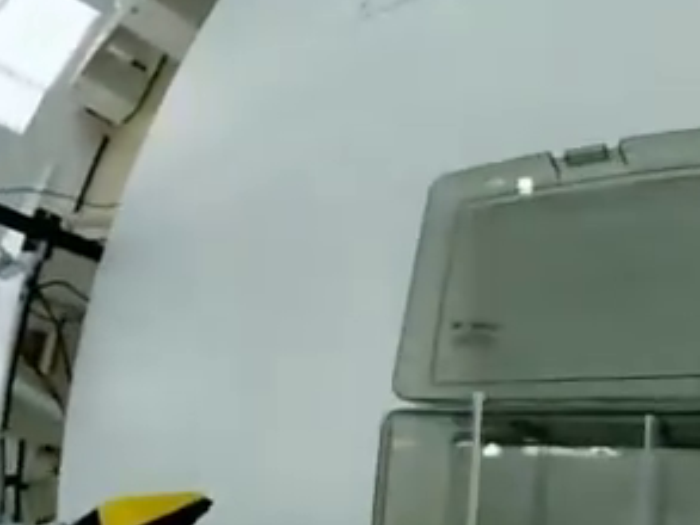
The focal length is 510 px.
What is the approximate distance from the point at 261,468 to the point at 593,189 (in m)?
0.26

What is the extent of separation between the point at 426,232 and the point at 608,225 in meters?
0.09

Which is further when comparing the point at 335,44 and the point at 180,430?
the point at 335,44

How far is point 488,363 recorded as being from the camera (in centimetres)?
19.6

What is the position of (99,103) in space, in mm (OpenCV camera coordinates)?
(-2399, -1566, 4198)

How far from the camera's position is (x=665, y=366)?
0.486ft

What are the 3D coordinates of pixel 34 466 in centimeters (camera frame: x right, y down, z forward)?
(-244.4, 130.4, 302.1)

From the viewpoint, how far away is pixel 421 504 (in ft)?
0.66

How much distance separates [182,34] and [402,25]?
370.0 centimetres

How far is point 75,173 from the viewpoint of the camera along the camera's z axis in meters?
4.38

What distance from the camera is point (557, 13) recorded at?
0.30m

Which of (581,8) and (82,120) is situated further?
(82,120)

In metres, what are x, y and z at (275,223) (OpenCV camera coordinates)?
(-0.059, -0.032, 0.402)

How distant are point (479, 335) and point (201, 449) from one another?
25.7cm

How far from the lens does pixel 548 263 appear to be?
0.20 m

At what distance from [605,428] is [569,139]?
0.16 metres

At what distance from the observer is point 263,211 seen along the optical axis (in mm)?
422

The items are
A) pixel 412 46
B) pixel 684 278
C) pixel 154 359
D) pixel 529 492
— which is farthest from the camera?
pixel 154 359

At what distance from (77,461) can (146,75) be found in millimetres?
4624

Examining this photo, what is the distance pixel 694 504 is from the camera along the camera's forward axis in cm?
14.0

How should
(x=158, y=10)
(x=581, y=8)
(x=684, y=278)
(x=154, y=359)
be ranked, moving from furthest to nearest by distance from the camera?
1. (x=158, y=10)
2. (x=154, y=359)
3. (x=581, y=8)
4. (x=684, y=278)

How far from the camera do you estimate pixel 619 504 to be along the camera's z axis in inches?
6.29

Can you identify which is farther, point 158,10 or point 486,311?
point 158,10
